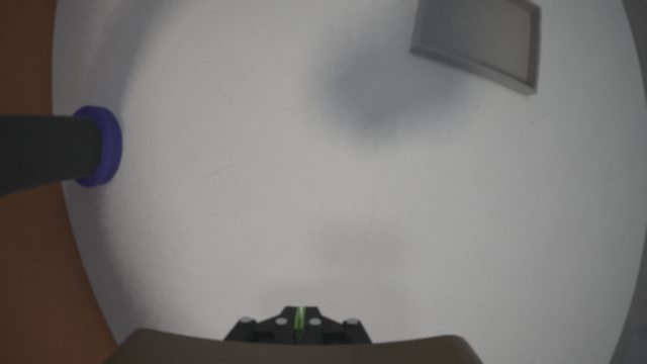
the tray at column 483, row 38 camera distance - 22.7 centimeters
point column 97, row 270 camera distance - 27.6 centimeters
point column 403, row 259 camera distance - 26.1 centimeters
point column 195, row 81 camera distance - 24.3 centimeters
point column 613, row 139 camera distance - 23.6 centimeters
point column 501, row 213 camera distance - 25.3 centimeters
